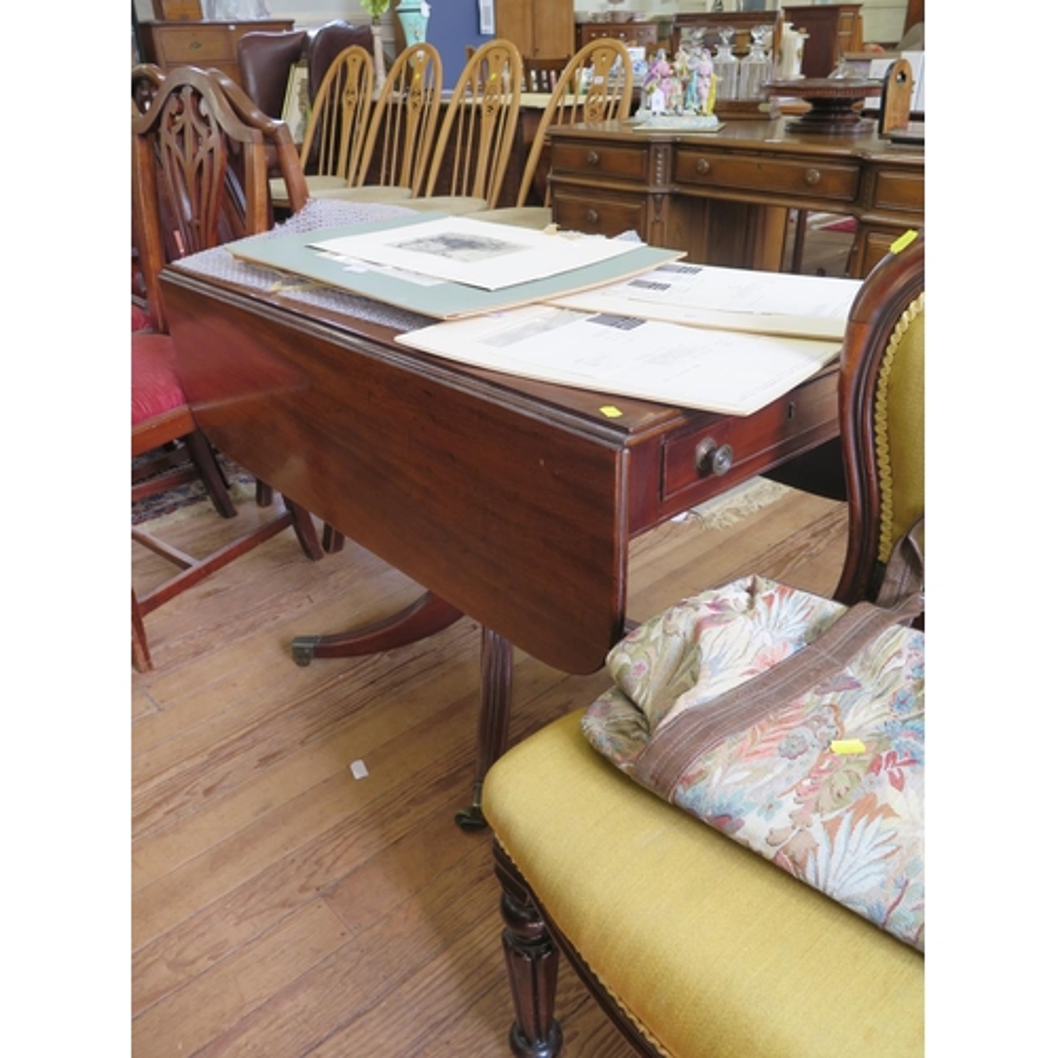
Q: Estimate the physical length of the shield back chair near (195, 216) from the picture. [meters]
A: 0.99
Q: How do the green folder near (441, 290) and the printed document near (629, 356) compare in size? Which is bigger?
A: green folder
